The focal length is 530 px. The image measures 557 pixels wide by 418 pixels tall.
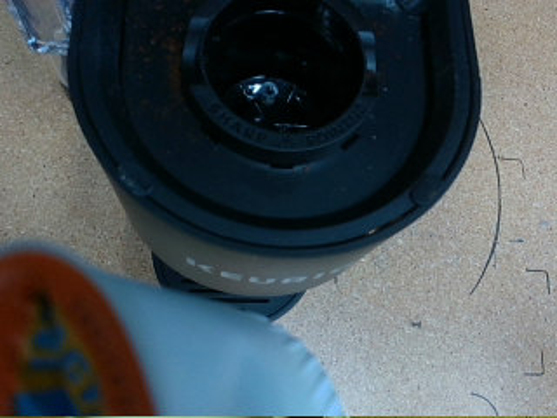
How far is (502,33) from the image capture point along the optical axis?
1.676ft

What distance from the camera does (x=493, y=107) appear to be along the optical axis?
48.5cm

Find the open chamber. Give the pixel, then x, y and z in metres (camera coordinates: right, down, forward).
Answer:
(288, 79), at (0.000, -0.049, 0.200)

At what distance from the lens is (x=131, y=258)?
1.307 feet

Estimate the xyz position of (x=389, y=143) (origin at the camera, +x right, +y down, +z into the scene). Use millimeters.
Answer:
(31, -20, 163)

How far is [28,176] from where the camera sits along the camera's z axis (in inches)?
15.94

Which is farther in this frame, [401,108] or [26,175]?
[26,175]

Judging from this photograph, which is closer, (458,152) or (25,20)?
(458,152)

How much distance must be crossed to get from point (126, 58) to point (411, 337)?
326 millimetres

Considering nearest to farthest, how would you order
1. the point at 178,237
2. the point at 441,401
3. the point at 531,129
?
1. the point at 178,237
2. the point at 441,401
3. the point at 531,129

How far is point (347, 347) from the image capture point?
40.3 centimetres

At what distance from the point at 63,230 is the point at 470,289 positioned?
319 mm

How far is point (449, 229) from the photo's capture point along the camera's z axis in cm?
44.4

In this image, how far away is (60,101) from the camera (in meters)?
0.426

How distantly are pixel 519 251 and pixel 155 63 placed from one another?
37.8 centimetres

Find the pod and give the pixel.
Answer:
(122, 357)

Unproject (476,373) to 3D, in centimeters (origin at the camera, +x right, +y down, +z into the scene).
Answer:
(14.4, 12.6, 41.1)

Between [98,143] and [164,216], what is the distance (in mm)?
26

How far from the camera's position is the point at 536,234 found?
0.454 m
